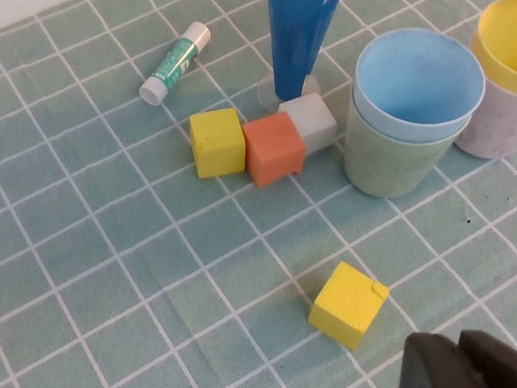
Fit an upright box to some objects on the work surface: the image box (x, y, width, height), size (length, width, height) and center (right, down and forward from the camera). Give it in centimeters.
1. yellow cube: [308, 262, 82, 88]; [3.8, 3.5, 3.6]; [5.5, 7.4, 39.8] cm
2. pale green cup: [345, 95, 118, 103]; [6.7, 2.4, 7.9]; [8.6, -1.8, 43.2] cm
3. orange cube: [243, 112, 63, 75]; [3.9, 3.7, 3.8]; [0.8, -2.9, 45.8] cm
4. yellow cube: [190, 109, 55, 70]; [3.7, 3.6, 3.8]; [-3.2, -3.4, 45.9] cm
5. white cube: [279, 93, 58, 62]; [3.7, 3.1, 3.1]; [3.7, -4.9, 47.6] cm

